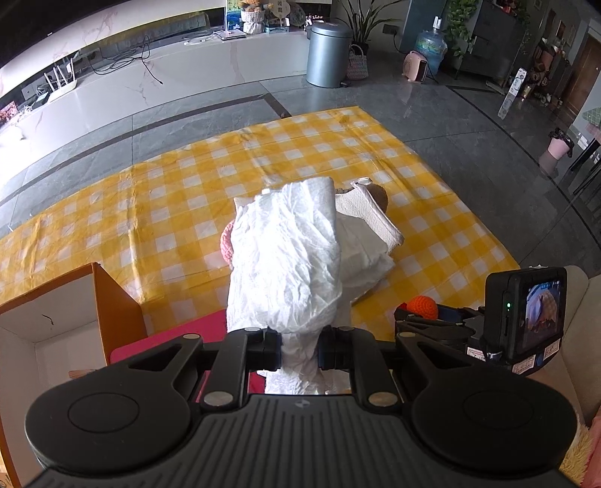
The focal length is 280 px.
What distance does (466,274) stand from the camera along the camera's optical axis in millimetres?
375

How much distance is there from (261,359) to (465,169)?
1424 mm

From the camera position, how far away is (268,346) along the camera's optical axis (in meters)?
0.096

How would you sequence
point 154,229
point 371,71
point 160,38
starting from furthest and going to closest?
1. point 371,71
2. point 160,38
3. point 154,229

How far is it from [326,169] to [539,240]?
1.233m

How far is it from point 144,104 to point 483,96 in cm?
267.6

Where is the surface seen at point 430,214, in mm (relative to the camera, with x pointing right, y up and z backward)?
(216, 61, -432)

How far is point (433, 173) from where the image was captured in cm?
49.5

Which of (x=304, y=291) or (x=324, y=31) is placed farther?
(x=324, y=31)

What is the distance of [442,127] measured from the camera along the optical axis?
1.363 m

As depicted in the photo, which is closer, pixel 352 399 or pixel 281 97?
pixel 352 399

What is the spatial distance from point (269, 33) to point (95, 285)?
166.4 cm

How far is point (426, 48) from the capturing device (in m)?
1.710

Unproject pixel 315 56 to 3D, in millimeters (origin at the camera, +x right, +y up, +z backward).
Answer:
(79, 1103, -1314)

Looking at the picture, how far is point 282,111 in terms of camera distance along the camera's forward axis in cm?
126.9

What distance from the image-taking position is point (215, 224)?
0.387 metres

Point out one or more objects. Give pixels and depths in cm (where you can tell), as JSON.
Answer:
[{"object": "open cardboard box", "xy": [56, 319]}, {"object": "yellow checked sheet", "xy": [180, 210], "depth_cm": 39.4}, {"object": "crumpled white cloth", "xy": [285, 255]}]

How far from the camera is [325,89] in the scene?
1.440 meters
